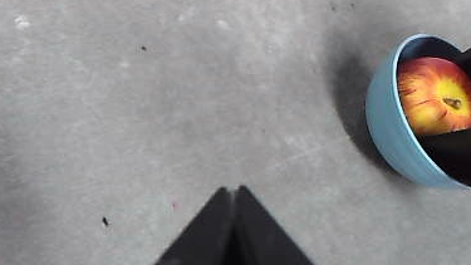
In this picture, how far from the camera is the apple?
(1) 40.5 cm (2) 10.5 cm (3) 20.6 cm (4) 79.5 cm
(1) 40.5 cm
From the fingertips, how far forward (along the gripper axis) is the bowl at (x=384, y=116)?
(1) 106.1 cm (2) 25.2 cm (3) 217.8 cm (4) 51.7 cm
(2) 25.2 cm
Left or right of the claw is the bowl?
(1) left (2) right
(2) right
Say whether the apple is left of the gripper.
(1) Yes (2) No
(2) No
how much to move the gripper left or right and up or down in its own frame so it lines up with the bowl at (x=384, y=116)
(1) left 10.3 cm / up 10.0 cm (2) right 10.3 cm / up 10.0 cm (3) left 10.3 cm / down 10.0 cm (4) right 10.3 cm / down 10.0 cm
(4) right 10.3 cm / down 10.0 cm
